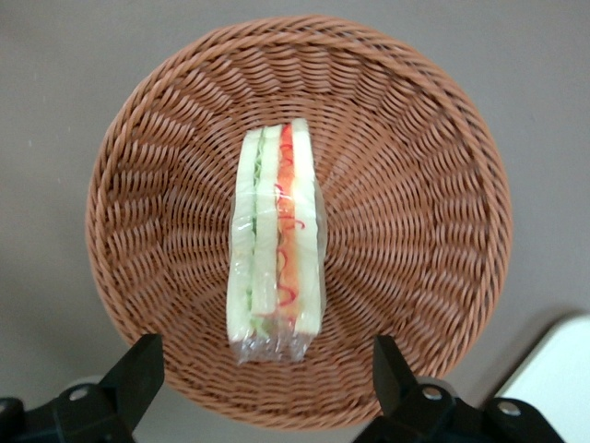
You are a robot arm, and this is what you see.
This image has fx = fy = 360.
### pointing at the sandwich: required horizontal and vertical move
(in centimetres) Use signs: + is right and down.
0.1, -3.8

### gap between jaw tips and the basket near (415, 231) in centimetres?
16.6

